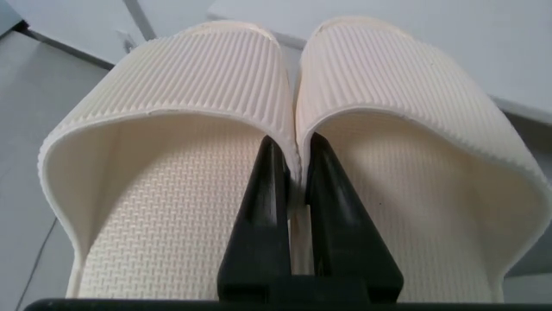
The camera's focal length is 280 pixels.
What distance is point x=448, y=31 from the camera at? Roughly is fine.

28 centimeters

